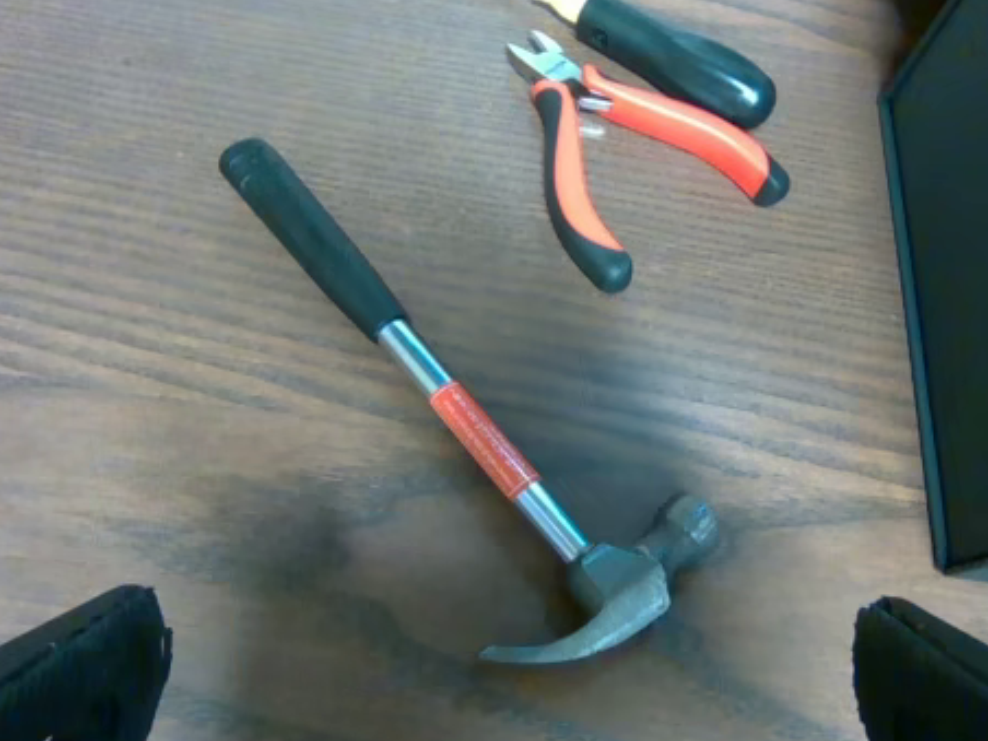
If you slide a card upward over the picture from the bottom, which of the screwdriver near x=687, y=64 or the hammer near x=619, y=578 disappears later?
the screwdriver
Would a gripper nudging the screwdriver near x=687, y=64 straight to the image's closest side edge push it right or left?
right
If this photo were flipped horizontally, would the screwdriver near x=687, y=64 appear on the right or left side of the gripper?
left
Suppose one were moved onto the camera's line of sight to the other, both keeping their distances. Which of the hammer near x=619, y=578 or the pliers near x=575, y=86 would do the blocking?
the hammer
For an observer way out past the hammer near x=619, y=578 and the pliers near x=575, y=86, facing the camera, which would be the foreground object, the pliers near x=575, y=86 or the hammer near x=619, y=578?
the pliers
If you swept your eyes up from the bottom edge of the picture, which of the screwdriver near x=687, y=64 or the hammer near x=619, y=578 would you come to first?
the hammer
